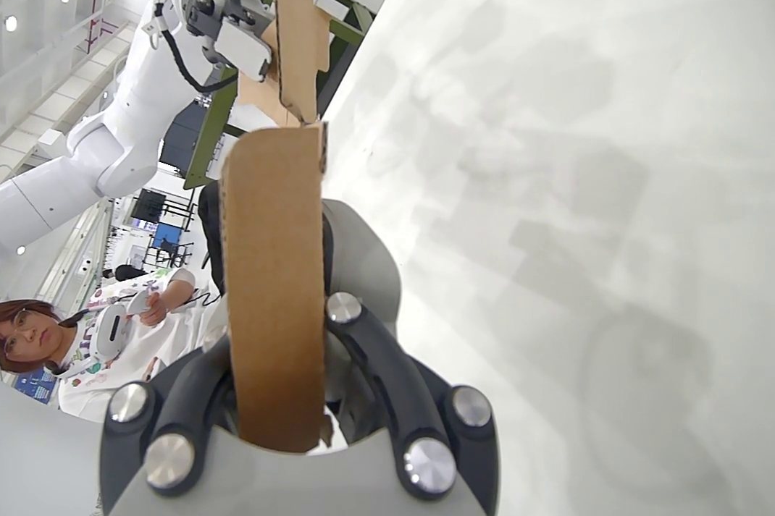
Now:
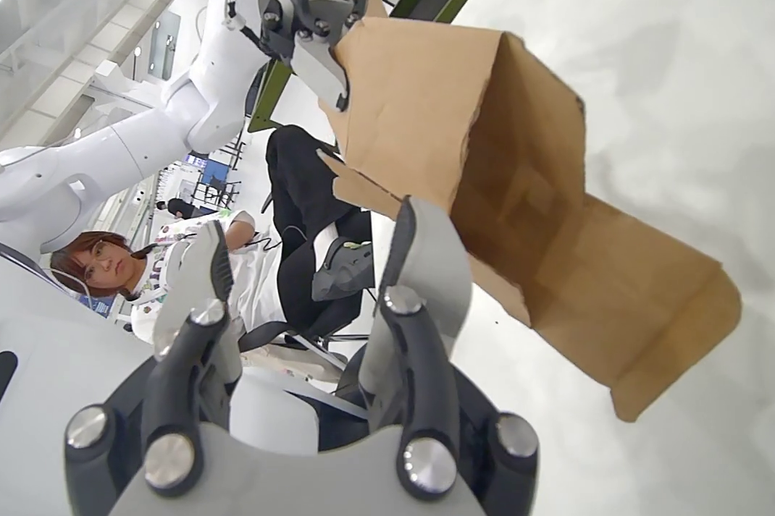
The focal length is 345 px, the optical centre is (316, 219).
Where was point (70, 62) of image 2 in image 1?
[11, 132]
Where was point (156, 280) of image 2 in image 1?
[87, 349]
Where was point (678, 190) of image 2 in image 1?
[505, 193]
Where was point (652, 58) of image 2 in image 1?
[479, 87]
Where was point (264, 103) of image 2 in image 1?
[198, 161]
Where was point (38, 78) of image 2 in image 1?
out of view
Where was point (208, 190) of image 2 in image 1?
[160, 254]
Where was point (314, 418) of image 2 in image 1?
hidden
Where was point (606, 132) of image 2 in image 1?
[452, 153]
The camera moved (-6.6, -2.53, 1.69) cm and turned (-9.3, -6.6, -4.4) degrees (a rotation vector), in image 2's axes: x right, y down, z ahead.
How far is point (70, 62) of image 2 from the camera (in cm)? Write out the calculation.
Same point in image 1: (11, 132)
Lens distortion: too large to triangulate
Depth ≈ 496.4 cm
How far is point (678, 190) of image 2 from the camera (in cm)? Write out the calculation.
Same point in image 1: (505, 193)
Lens distortion: too large to triangulate
Depth ≈ 19.6 cm
